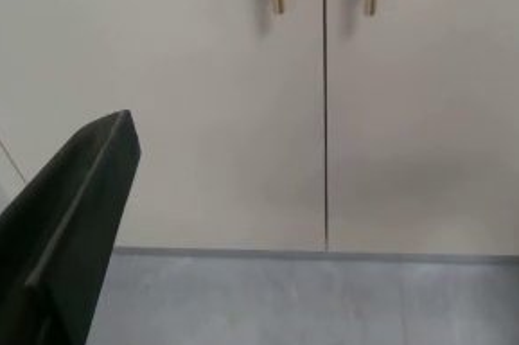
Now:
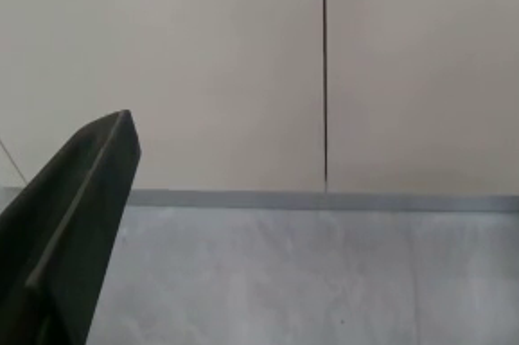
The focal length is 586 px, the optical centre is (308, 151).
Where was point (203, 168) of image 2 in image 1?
[220, 231]
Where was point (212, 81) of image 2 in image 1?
[230, 167]
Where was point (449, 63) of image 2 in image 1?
[432, 156]
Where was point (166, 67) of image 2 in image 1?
[190, 157]
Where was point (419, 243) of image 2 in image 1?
[409, 292]
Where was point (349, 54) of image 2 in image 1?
[347, 149]
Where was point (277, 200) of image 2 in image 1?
[283, 252]
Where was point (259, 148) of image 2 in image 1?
[269, 216]
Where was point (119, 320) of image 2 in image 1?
out of view
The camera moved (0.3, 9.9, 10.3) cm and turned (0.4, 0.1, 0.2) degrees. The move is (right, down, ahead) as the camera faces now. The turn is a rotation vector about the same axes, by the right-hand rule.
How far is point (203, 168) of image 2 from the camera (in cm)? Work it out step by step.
Match in image 1: (220, 231)
Lens distortion: small
With the camera's turn undone = (220, 231) rotated by (-0.4, -0.1, -0.2) degrees = (219, 236)
Parallax in y = 236 - 168 = 68 px
Pixels from centre = 236 - 151 = 85 px
Depth = (focal length * move down - pixels from centre * move ahead) / parallax = (586 * 9.9 - 85 * 10.3) / 68 = (5801.4 - 875.5) / 68 = 4925.9 / 68 = 72.4 cm
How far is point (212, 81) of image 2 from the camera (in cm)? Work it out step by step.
Match in image 1: (230, 167)
Lens distortion: small
With the camera's turn undone = (230, 167) rotated by (-0.4, -0.1, -0.2) degrees = (229, 171)
Parallax in y = 171 - 81 = 90 px
Pixels from centre = 171 - 151 = 20 px
Depth = (focal length * move down - pixels from centre * move ahead) / parallax = (586 * 9.9 - 20 * 10.3) / 90 = (5801.4 - 206) / 90 = 5595.4 / 90 = 62.2 cm
